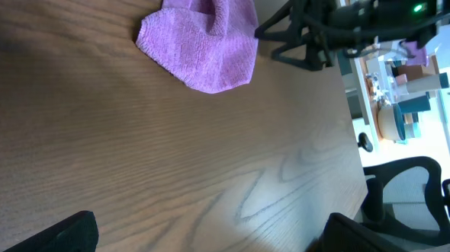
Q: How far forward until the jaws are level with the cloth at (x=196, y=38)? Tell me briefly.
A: That'd be 27.8 cm.
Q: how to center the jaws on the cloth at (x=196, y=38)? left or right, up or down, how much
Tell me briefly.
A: You'd go 1.5 cm left and 4.7 cm up.
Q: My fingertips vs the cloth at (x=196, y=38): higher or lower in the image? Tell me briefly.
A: The fingertips are lower in the image.
